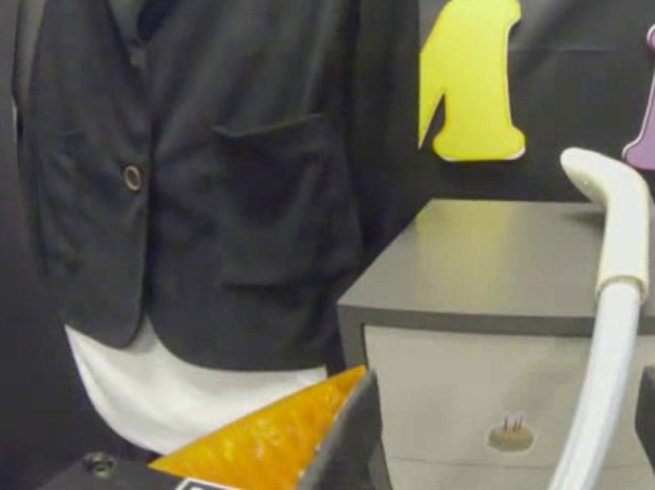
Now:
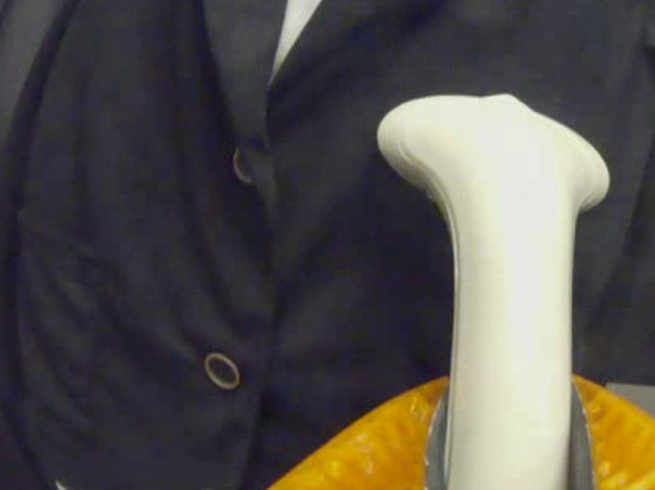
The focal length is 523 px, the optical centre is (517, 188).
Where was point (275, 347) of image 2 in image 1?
[158, 151]
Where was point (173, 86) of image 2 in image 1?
[100, 32]
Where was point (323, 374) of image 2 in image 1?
[182, 161]
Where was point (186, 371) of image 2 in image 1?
[121, 182]
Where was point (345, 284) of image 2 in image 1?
[186, 106]
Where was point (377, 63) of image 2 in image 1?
out of view
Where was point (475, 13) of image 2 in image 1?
out of view
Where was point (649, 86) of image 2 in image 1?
out of view
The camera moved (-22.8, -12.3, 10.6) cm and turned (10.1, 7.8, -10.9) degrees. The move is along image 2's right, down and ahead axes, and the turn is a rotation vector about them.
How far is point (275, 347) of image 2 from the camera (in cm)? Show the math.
In image 1: (158, 151)
Lens distortion: too large to triangulate
Depth ≈ 22.3 cm
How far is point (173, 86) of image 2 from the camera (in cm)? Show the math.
In image 1: (100, 32)
Lens distortion: too large to triangulate
Depth ≈ 22.6 cm
